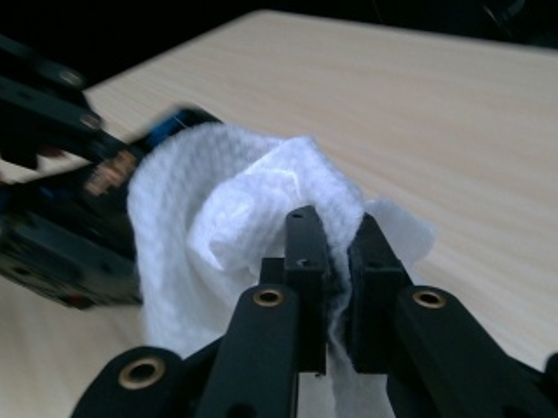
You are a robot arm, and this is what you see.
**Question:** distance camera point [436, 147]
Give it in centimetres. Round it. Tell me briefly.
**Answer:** About 27 cm.

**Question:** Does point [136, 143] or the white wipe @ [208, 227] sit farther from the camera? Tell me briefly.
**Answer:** It would be point [136, 143].

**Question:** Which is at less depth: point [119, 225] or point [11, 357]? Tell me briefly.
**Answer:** Going with point [119, 225].

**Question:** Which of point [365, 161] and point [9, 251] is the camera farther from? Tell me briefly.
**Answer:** Point [365, 161].

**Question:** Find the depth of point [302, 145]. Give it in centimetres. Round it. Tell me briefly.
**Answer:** 12 cm or so.

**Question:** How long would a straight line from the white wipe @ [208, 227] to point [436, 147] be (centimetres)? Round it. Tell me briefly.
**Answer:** The distance is about 22 cm.

